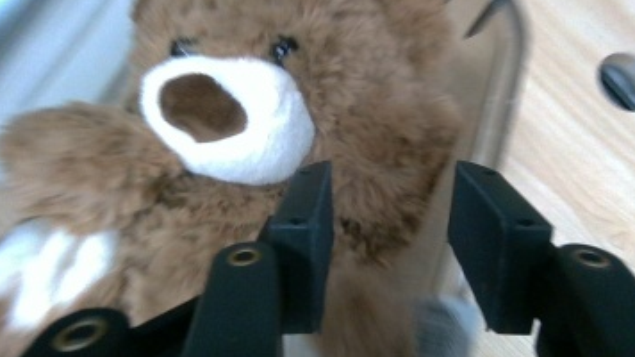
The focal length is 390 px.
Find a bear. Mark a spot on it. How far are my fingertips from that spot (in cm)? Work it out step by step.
Where the fingertips would meet: pixel (384, 206), depth ≈ 11.2 cm
Bear: pixel (227, 124), depth ≈ 12.7 cm
Ahead = object depth − fingertip depth = 12.7 − 11.2 = 1.5 cm
Right of the fingertips ≈ -5.0 cm
Down from the fingertips ≈ -2.6 cm
Straight-line distance = √(ahead² + right² + down²) = √(1.5² + (-5.0)² + (-2.6)²) = 5.8 cm
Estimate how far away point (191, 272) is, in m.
0.123
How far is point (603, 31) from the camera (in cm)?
30.7
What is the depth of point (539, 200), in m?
0.268
